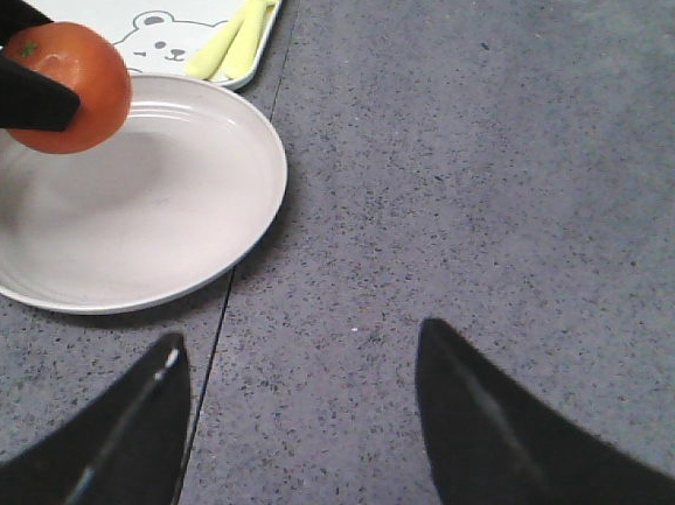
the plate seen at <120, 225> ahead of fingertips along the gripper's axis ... 23.2 cm.
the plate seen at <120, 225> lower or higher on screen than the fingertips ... Higher.
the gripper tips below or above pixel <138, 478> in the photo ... Above.
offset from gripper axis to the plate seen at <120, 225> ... Left: 11.1 cm and down: 6.1 cm.
